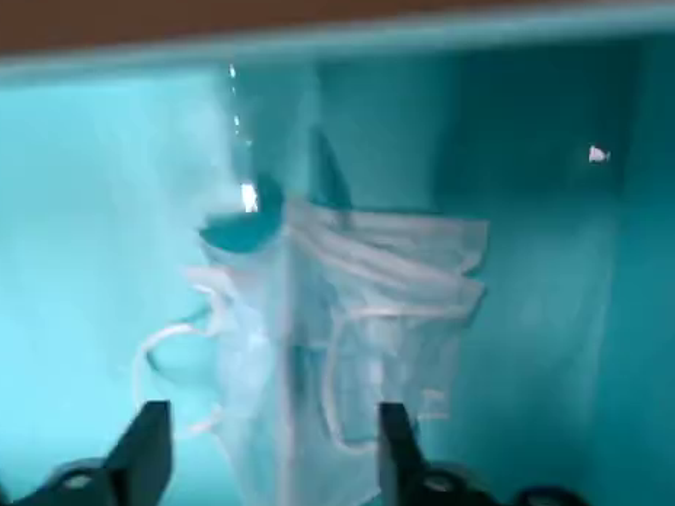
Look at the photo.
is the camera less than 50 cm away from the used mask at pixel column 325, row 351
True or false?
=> True
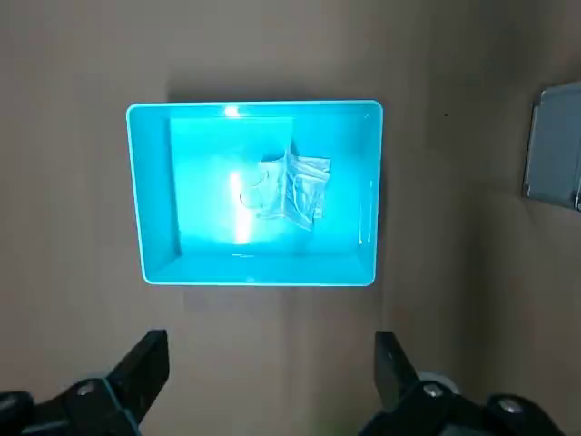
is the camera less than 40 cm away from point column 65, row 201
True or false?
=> False
